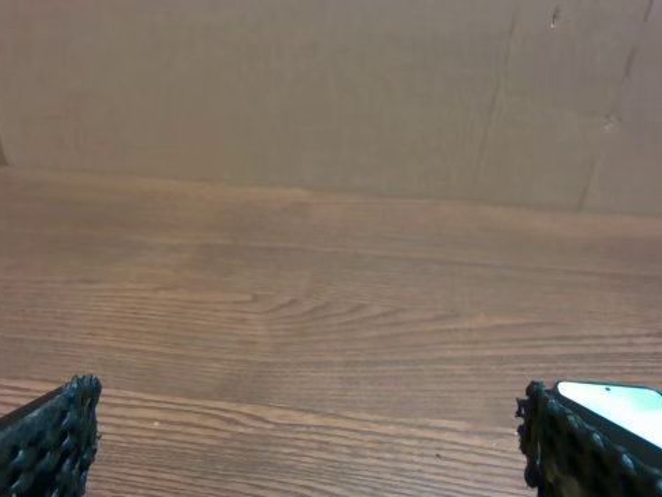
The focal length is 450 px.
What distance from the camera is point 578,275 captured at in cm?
46.2

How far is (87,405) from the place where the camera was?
93mm

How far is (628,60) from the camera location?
524 mm

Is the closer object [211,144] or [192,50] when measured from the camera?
[192,50]

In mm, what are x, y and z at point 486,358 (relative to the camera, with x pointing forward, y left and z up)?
(351, -120, -85)

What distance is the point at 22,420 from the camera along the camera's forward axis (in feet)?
0.24

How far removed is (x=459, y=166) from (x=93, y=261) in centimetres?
45.2

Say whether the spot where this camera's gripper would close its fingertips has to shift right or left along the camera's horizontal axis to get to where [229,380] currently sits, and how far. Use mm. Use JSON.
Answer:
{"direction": "left", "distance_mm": 68}

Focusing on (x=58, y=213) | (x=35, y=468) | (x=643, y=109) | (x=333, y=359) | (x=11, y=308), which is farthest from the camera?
(x=643, y=109)

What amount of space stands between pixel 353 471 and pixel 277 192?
0.41m

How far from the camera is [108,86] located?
56.4cm

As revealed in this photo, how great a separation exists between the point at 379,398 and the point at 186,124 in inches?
17.45

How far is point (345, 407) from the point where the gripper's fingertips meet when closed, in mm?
219

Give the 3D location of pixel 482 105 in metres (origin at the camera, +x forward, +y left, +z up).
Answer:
(0.555, -0.185, 0.175)

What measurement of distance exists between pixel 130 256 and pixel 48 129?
0.29 metres

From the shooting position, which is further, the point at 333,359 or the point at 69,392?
the point at 333,359

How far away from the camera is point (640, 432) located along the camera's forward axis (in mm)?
287

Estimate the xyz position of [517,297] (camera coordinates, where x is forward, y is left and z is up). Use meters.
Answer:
(0.422, -0.173, -0.046)

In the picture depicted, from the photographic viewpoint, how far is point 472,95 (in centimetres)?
55.0

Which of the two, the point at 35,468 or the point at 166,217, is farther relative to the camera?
the point at 166,217

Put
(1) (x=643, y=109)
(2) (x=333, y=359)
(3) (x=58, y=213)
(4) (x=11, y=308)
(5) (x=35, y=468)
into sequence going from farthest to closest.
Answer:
(1) (x=643, y=109) → (3) (x=58, y=213) → (4) (x=11, y=308) → (2) (x=333, y=359) → (5) (x=35, y=468)

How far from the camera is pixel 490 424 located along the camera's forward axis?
0.974ft

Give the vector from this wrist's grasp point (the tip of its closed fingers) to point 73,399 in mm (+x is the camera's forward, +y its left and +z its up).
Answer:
(-8, 47, 4)

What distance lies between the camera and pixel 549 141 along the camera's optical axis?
1.886 ft

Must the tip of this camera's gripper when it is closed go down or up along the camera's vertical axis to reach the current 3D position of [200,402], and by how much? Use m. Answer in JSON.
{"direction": "down", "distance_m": 0.070}

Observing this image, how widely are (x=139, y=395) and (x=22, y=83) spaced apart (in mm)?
498

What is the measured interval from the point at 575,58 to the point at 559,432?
0.56 metres
